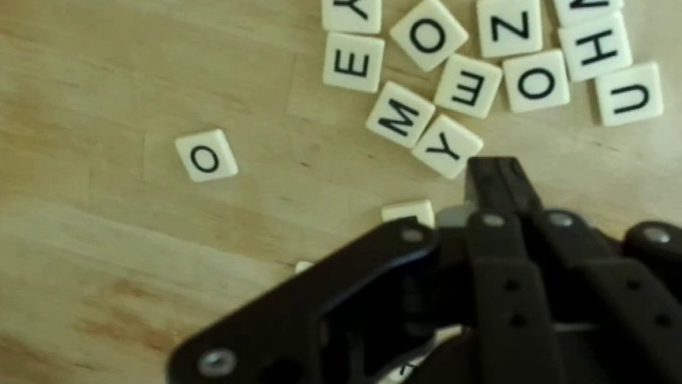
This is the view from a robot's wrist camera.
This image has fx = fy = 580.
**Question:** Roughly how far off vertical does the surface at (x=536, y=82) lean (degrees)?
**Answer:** Approximately 89 deg.

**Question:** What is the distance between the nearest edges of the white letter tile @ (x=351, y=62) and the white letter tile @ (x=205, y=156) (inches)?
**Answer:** Approximately 1.8 inches.

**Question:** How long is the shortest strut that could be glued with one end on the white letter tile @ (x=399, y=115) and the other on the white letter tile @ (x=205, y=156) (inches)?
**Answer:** Approximately 2.1 inches.

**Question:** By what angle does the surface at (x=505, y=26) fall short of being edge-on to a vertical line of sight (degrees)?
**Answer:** Approximately 90 deg.

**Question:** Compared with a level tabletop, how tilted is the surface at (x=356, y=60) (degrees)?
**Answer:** Approximately 1 deg.

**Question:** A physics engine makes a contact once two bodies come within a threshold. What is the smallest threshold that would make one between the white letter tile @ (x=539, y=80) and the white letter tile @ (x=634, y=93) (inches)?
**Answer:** Approximately 0.3 inches.

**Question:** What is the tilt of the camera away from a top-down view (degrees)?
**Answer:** Approximately 34 deg.

